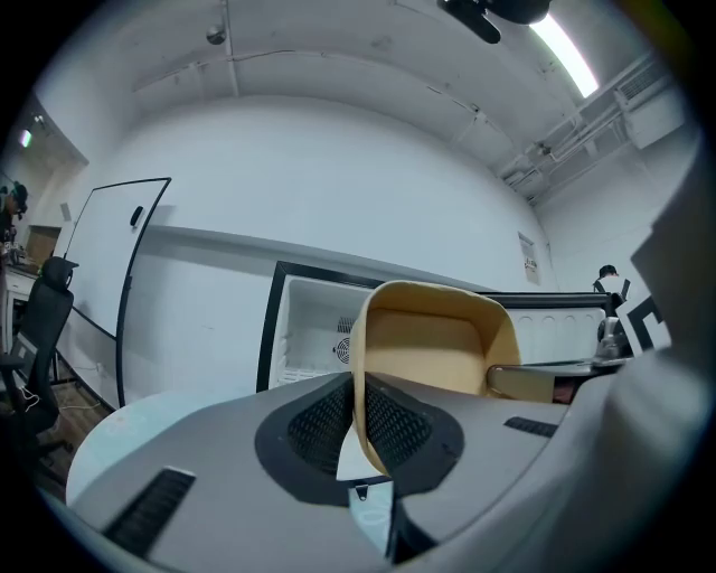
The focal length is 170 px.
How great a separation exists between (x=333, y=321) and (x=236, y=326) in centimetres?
60.9

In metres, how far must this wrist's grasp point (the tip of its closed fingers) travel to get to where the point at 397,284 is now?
0.061

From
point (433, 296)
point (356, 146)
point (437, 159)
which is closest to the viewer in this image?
point (433, 296)

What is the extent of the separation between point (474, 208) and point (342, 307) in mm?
1520

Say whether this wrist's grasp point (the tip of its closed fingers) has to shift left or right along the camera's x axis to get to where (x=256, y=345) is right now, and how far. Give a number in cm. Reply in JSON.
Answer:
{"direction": "left", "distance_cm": 52.5}

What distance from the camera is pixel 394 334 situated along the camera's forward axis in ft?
0.446

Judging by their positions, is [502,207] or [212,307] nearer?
[212,307]

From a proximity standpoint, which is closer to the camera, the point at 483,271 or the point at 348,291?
the point at 348,291

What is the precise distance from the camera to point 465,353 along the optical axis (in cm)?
14.0

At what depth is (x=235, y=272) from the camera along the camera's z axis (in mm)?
792

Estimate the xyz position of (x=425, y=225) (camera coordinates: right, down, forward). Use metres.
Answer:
(0.452, -0.415, 1.055)

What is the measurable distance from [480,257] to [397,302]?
1.381m

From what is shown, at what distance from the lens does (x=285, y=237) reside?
0.811m

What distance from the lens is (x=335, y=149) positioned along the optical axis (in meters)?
1.010

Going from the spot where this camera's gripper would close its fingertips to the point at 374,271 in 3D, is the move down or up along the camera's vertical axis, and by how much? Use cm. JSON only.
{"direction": "up", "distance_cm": 14.3}

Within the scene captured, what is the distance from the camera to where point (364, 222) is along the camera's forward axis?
94.3cm

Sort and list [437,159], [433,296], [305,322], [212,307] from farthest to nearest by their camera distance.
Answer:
[437,159] > [212,307] > [305,322] > [433,296]

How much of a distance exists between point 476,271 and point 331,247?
3.402ft

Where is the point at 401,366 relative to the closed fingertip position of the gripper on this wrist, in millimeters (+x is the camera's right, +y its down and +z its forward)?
(27, 12, 18)

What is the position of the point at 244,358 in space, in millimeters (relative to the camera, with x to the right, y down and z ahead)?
(-580, 365, 727)

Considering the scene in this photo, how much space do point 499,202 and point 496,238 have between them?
617 millimetres

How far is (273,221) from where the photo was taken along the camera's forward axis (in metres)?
0.811

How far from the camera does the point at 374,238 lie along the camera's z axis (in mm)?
936

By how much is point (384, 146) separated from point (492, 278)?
1380 mm

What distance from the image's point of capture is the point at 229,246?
80.6 centimetres

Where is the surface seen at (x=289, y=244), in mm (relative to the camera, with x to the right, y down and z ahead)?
(-356, -219, 818)
